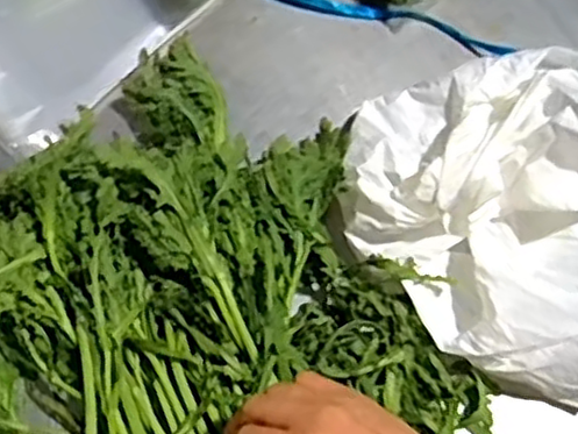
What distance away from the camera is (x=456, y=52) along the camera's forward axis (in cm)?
61.5

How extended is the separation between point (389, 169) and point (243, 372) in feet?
0.54

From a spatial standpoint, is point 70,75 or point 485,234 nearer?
point 485,234

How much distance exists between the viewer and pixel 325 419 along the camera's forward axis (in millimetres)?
396

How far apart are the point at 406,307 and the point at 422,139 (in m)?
0.12

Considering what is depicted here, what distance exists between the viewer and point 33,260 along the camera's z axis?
19.79 inches

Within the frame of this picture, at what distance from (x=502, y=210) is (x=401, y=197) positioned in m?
0.07

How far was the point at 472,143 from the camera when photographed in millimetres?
510

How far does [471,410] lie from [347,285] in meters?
0.12

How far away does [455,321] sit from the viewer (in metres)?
0.52

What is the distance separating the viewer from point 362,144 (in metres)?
0.53

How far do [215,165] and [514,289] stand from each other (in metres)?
0.21

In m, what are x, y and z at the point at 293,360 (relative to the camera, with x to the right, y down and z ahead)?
(0.003, 0.090, 0.492)

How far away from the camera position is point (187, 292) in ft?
1.63

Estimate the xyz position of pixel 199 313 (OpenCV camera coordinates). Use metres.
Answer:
(-0.057, 0.061, 0.495)

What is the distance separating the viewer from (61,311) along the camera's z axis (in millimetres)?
493

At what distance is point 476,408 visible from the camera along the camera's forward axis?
50.9cm

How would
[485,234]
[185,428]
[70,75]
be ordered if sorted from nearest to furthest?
[185,428]
[485,234]
[70,75]

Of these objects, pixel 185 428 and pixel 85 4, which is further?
pixel 85 4

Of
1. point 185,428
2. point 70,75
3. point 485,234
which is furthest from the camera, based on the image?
point 70,75

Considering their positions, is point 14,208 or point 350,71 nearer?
point 14,208

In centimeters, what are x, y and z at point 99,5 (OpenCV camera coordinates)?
(-14.4, -16.0, 60.9)

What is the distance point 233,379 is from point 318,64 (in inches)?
10.01
